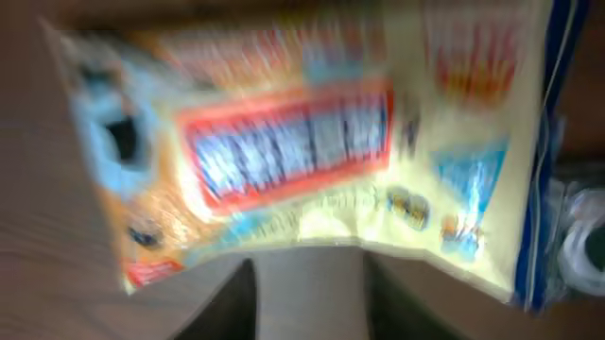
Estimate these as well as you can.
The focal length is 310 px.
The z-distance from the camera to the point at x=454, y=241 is 0.18 m.
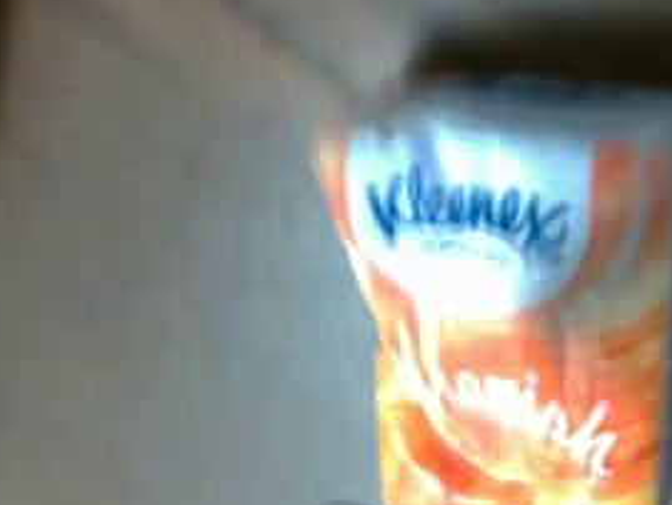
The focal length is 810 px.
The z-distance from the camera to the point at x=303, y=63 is 0.14 m.
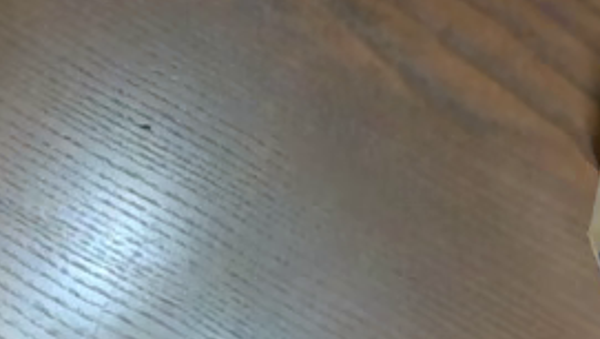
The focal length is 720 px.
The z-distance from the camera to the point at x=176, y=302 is 0.28 m.
